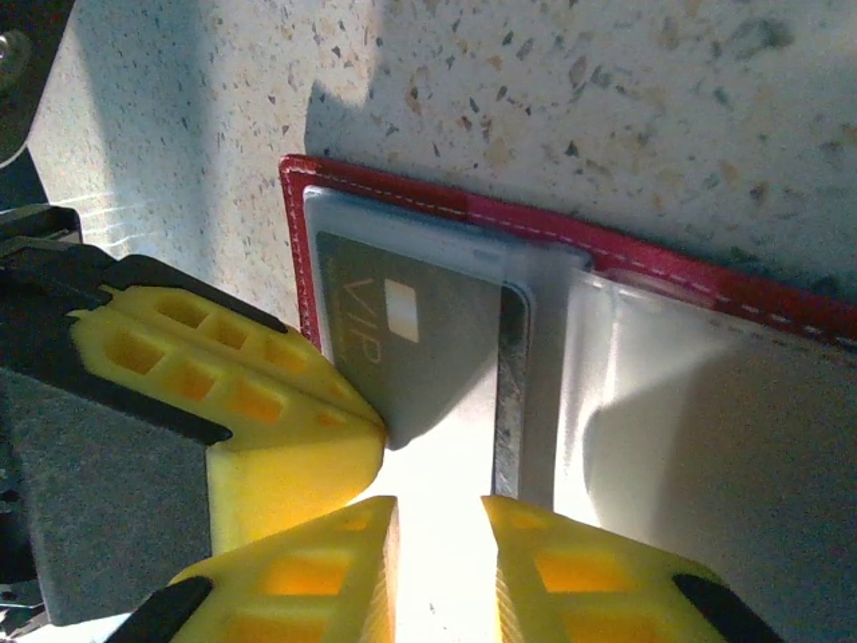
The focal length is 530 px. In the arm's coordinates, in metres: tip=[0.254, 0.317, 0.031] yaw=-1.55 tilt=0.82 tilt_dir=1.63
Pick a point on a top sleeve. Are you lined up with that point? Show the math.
Top sleeve: at (429, 335)
Where the gripper would land if it went straight down: (494, 479)
Error right in the picture ≈ -0.015 m
Error up in the picture ≈ 0.027 m
Picture right, in the arm's axes = (cos(yaw), sin(yaw)) = (cos(-1.55), sin(-1.55)) = (0.021, -1.000)
Picture up, in the arm's axes = (-sin(yaw), cos(yaw)) = (1.000, 0.021)
Move = error right × picture right + error up × picture up = -0.015 × (0.021, -1.000) + 0.027 × (1.000, 0.021) = (0.027, 0.016) m
New position = tip + move = (0.254, 0.317) + (0.027, 0.016) = (0.281, 0.333) m
Length of the move = √(0.027² + 0.016²) = 0.031 m
Lined up (within 0.02 m)? 0.031 ≥ 0.02, so no
